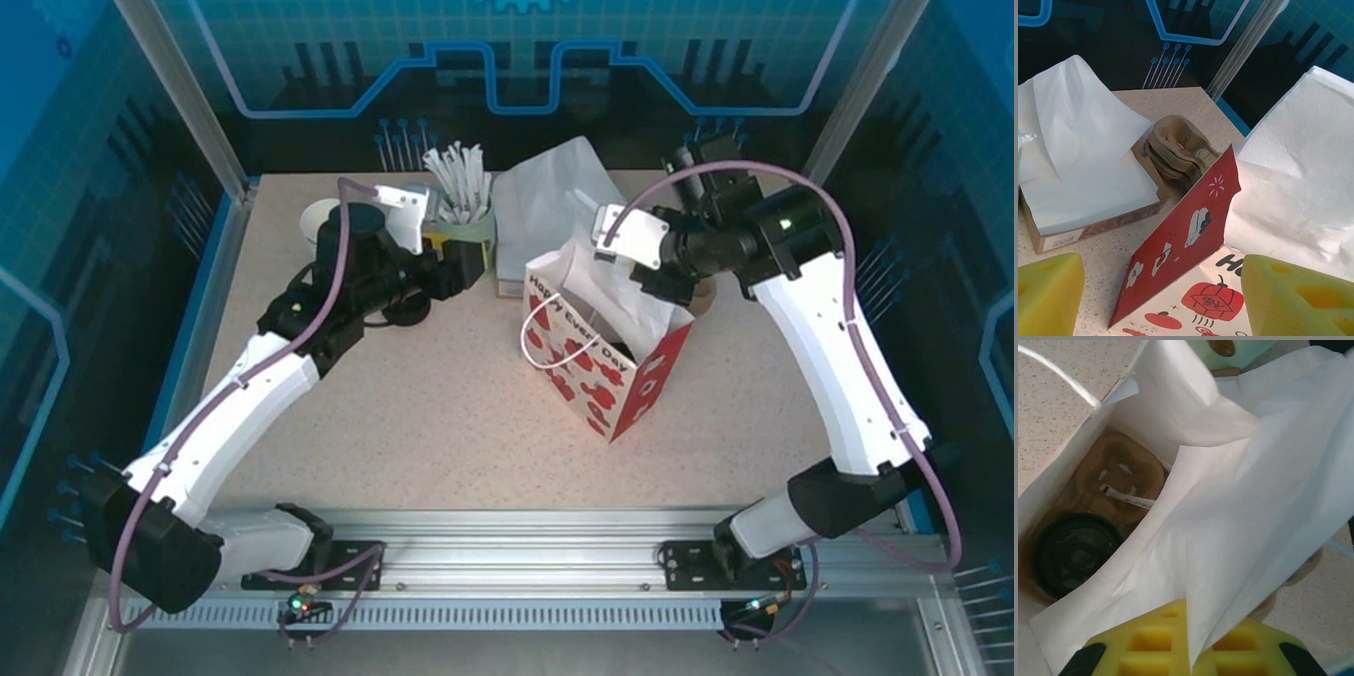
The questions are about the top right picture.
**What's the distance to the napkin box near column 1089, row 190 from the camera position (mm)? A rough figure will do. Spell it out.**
four hundred thirty-four millimetres

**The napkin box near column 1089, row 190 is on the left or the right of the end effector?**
left

